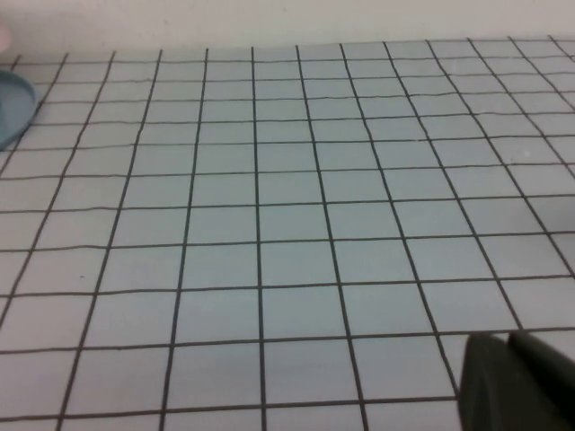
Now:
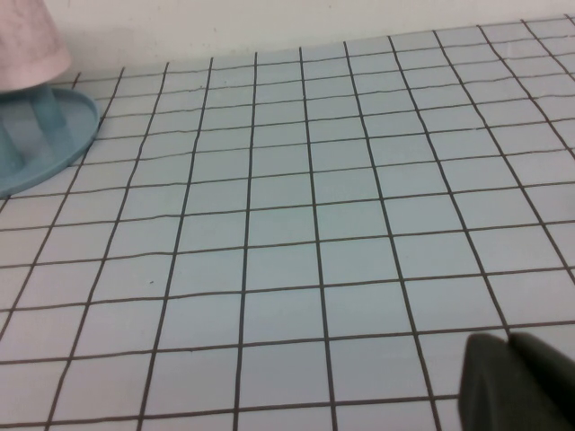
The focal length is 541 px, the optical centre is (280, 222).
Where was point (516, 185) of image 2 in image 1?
[452, 197]
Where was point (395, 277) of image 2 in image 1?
[333, 280]
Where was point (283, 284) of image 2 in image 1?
[220, 283]
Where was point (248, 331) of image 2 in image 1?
[181, 331]
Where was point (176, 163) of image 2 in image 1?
[116, 155]
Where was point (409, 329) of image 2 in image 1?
[343, 333]
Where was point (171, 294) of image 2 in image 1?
[101, 290]
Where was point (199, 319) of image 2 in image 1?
[131, 316]
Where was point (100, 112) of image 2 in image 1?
[38, 97]
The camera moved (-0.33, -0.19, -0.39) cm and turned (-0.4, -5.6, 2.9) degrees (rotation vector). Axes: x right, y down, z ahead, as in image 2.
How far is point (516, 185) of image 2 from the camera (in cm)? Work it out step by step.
Match in image 1: (452, 197)
Lens distortion: small
Without the rotation = (452, 197) rotated by (0.4, 5.6, -2.9) degrees = (511, 182)
Disparity in x = 511 - 516 = -5 px, too small to triangulate
Depth ~ 35.4 cm
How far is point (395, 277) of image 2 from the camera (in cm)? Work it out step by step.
Match in image 1: (333, 280)
Lens distortion: small
Without the rotation = (333, 280) rotated by (0.4, 5.6, -2.9) degrees = (390, 273)
Disparity in x = 390 - 395 = -5 px, too small to triangulate
Depth ~ 30.3 cm
